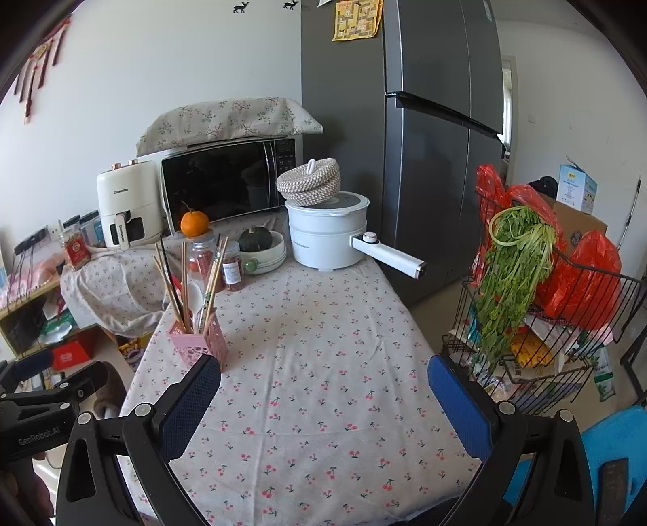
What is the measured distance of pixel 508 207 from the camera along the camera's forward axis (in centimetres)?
29.4

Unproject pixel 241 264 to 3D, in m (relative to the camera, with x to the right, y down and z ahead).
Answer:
(-0.213, -0.051, 0.610)

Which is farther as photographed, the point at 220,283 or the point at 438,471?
the point at 220,283

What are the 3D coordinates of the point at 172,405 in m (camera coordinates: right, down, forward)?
(-0.053, 0.041, 0.067)

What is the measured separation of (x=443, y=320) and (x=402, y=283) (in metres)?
0.267

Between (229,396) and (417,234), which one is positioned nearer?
(229,396)

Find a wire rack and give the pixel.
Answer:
[566,324]

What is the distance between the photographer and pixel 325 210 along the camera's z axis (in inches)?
23.21

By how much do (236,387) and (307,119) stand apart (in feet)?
2.526

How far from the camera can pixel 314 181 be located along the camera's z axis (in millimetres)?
562

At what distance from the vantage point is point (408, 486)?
0.229m

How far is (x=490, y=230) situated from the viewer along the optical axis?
0.246 m

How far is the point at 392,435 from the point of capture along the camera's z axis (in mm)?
299

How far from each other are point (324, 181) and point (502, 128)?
3.526 feet

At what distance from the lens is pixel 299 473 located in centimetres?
25.5

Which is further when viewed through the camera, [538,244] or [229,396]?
[229,396]

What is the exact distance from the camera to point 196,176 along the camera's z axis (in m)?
0.634

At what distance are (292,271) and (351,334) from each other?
28.9 centimetres
